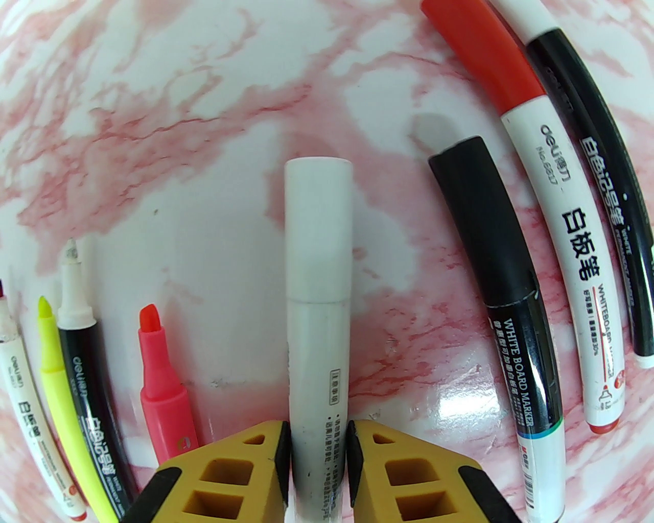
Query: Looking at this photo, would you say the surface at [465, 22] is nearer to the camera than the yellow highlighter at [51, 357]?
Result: yes
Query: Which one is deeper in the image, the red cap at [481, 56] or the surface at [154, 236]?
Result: surface at [154, 236]
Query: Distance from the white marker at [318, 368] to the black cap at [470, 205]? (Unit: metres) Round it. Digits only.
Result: 0.05
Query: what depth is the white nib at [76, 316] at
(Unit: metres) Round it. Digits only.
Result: 0.09
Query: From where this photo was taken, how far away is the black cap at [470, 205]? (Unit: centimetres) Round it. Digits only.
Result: 7
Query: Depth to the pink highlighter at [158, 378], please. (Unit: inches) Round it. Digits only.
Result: 3
